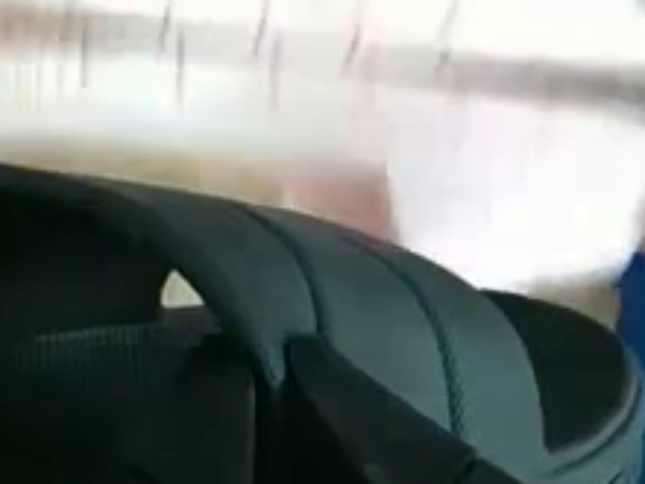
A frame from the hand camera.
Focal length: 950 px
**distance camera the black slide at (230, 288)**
0.103 metres.

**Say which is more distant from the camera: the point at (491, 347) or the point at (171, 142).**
The point at (171, 142).

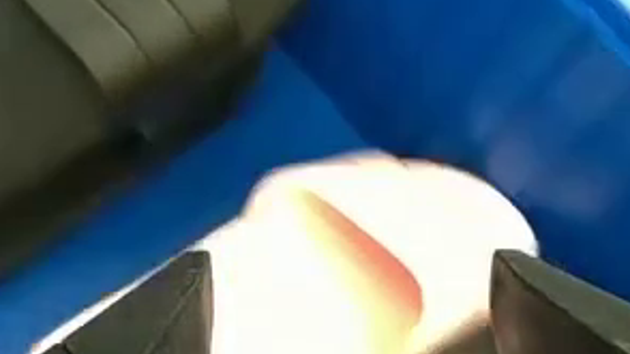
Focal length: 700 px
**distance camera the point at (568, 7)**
0.280 metres.

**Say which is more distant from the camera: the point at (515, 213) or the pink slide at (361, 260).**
The point at (515, 213).

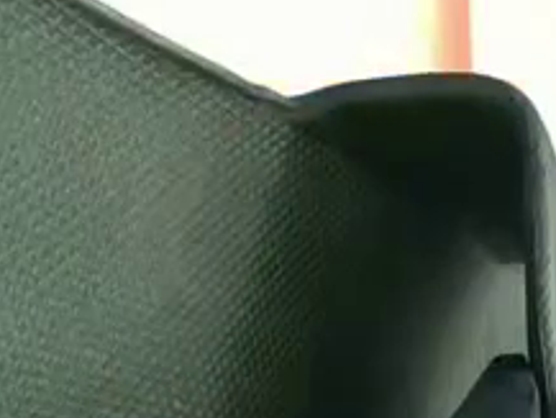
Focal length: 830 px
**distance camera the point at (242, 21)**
0.253 metres.

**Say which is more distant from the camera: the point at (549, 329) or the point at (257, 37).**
The point at (257, 37).

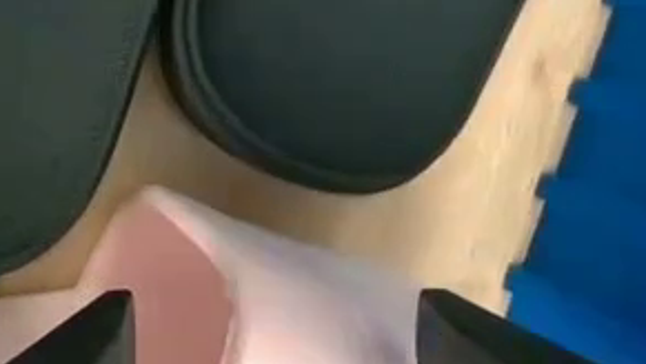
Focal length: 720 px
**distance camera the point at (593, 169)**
0.228 metres.

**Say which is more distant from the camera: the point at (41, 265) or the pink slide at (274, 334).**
The point at (41, 265).

